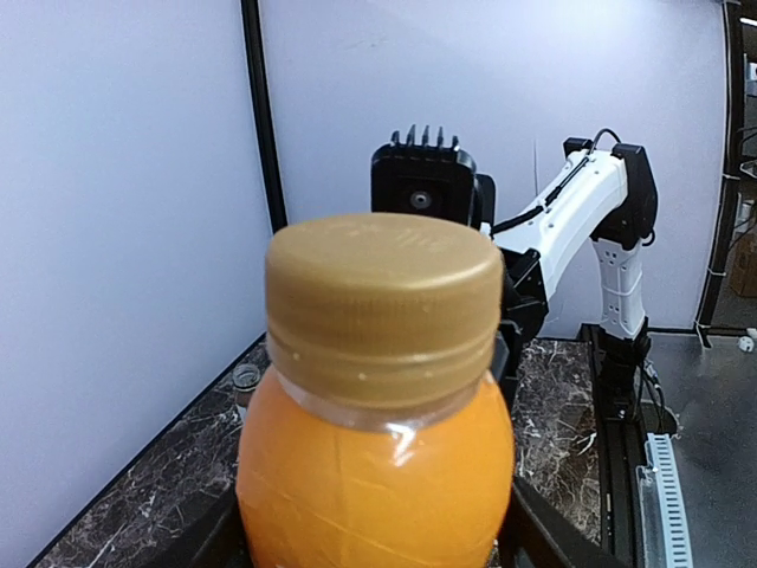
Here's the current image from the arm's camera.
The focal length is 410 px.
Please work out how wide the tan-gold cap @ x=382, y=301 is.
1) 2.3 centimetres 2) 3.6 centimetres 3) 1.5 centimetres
2)
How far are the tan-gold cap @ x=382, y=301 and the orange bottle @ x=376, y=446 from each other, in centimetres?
2.3 centimetres
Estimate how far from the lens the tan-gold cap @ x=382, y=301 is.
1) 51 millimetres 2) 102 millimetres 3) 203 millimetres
1)
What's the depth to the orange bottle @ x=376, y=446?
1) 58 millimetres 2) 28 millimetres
1)
